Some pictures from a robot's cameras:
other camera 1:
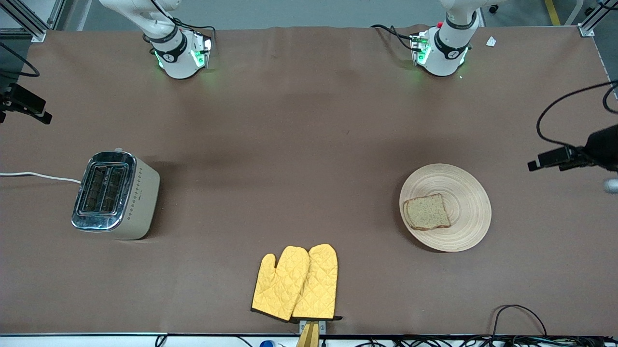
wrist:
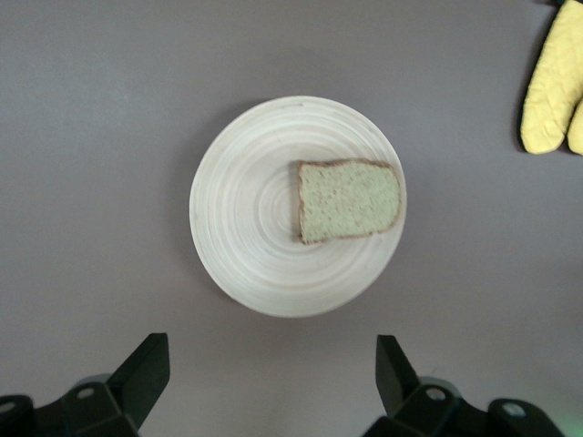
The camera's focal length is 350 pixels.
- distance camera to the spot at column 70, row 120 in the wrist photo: 413 mm
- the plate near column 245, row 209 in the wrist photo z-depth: 478 mm
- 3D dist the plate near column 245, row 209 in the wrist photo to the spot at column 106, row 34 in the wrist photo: 262 mm
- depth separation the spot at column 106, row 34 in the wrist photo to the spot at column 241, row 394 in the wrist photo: 155 mm
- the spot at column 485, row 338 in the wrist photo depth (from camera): 671 mm
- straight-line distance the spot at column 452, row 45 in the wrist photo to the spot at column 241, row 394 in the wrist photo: 624 mm
